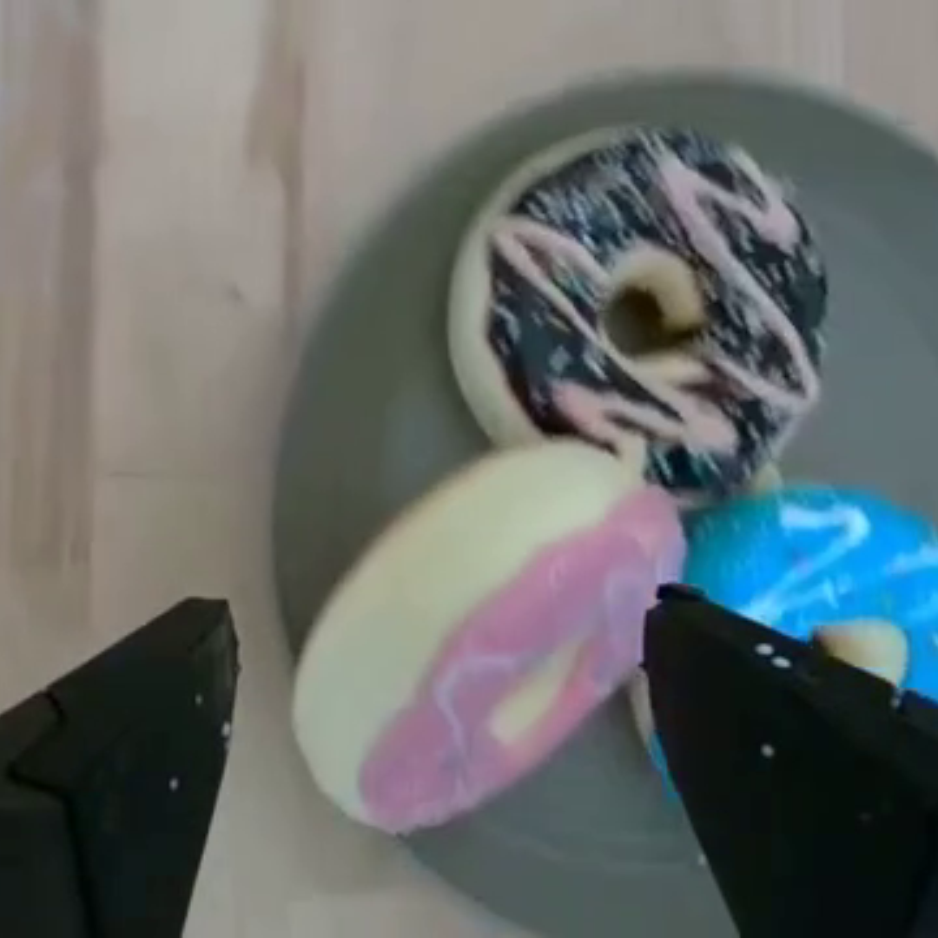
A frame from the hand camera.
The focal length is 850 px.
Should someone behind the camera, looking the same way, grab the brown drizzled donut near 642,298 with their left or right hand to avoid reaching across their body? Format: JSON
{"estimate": "right"}

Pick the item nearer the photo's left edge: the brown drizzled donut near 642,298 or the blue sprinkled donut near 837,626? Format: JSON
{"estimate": "the brown drizzled donut"}

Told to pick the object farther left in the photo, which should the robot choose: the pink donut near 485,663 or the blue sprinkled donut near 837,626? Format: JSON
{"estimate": "the pink donut"}

